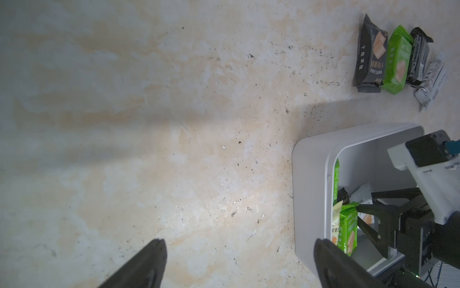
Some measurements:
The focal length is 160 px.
Is the claim 'the pale yellow packet at (337, 207) is not on the left side of the photo' correct?
Options: no | yes
yes
Rejecting the object shown lower in the frame, which of the dark packet at (372, 45) or the pale yellow packet at (337, 207) would be chosen?
Options: the dark packet | the pale yellow packet
the dark packet
